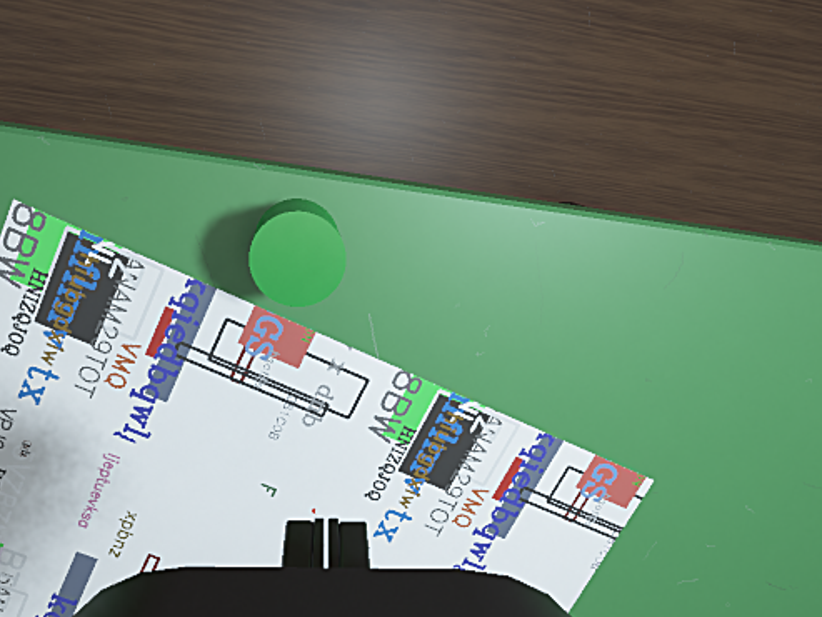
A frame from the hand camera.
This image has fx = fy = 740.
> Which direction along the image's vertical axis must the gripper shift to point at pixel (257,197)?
up
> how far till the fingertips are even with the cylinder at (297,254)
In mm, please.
116
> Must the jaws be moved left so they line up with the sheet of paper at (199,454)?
yes
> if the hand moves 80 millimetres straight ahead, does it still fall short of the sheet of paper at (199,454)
yes
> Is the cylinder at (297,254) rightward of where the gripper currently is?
no
